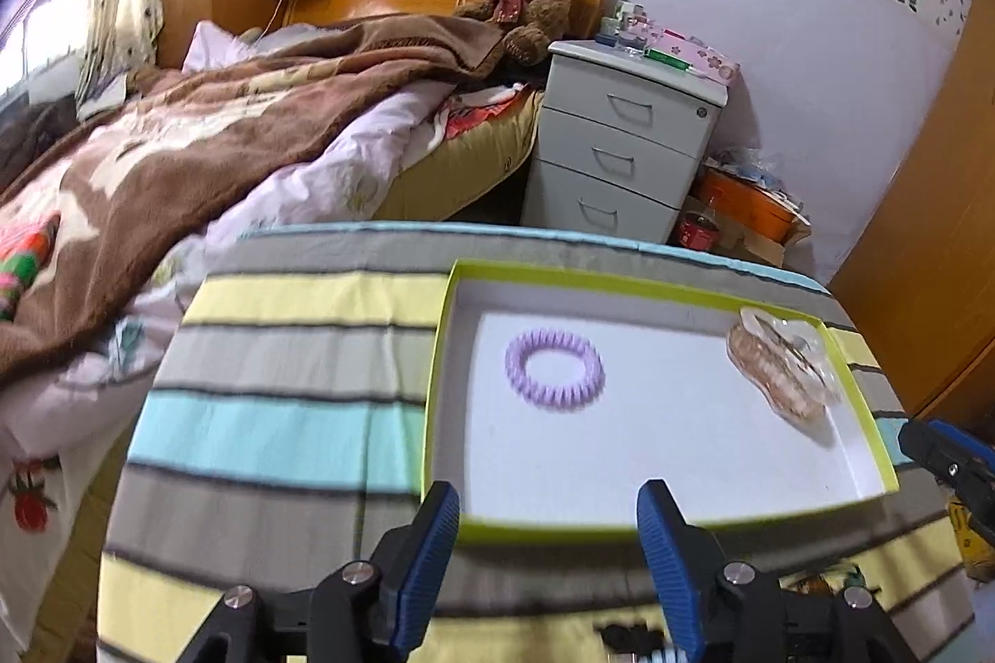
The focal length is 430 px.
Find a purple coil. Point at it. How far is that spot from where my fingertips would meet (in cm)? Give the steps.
Where the fingertips would meet: pixel (545, 491), depth ≈ 13.1 cm
Purple coil: pixel (580, 393), depth ≈ 22.9 cm
Ahead = object depth - fingertip depth = 22.9 - 13.1 = 9.8 cm
Right of the fingertips ≈ 1.9 cm
Down from the fingertips ≈ -2.8 cm
Straight-line distance = √(ahead² + right² + down²) = √(9.8² + 1.9² + (-2.8)²) = 10.4 cm
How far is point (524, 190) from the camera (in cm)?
109.0
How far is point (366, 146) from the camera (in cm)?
49.2
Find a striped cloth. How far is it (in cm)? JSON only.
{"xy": [274, 459], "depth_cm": 17.4}
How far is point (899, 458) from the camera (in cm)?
25.8
